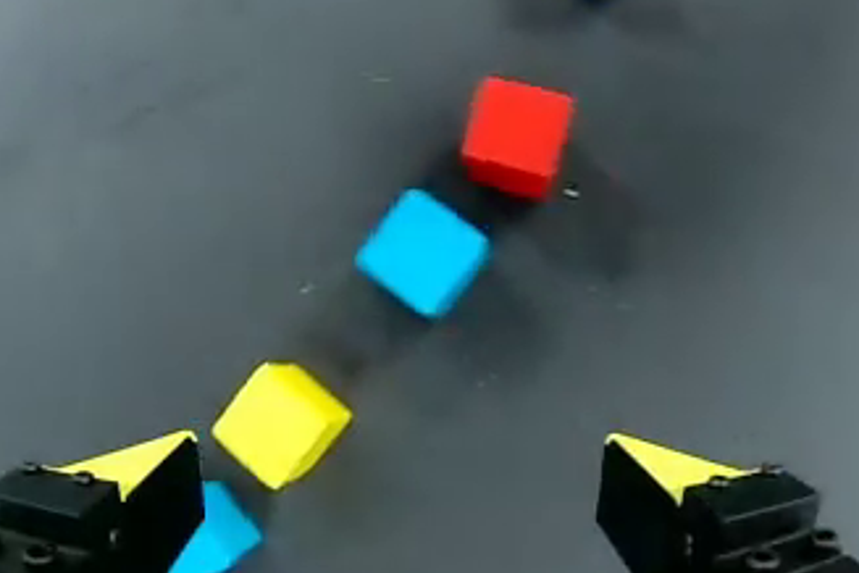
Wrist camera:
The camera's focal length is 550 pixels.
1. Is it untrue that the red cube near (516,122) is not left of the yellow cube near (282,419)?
No
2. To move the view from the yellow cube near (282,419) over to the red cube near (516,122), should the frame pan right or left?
Right
